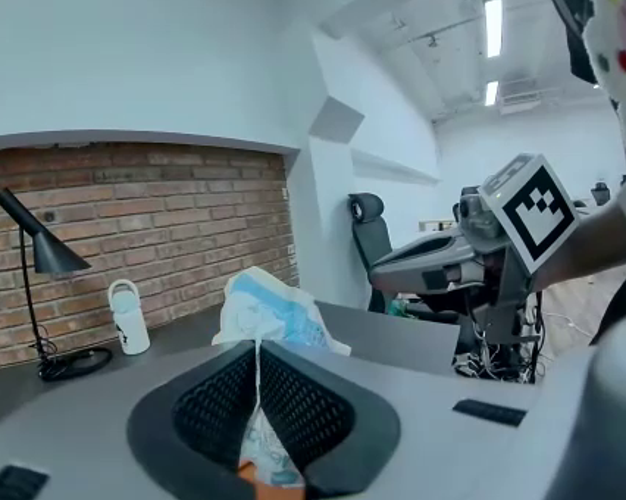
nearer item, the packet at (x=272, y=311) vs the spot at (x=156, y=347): packet at (x=272, y=311)
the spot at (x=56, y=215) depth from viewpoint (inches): 16
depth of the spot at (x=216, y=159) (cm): 86
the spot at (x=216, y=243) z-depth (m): 0.88
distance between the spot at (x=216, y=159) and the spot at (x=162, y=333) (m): 0.74
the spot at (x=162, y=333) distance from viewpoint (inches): 25
